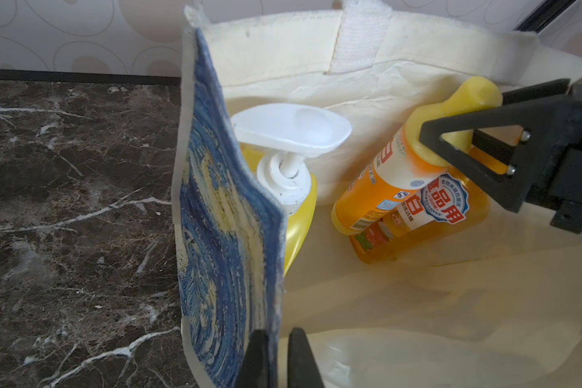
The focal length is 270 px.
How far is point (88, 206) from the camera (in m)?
0.349
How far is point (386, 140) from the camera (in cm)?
27.9
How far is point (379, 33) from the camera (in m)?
0.160
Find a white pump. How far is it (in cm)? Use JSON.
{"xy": [302, 130], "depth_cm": 12.0}
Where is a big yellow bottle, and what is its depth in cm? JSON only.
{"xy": [407, 165], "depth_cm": 23.3}
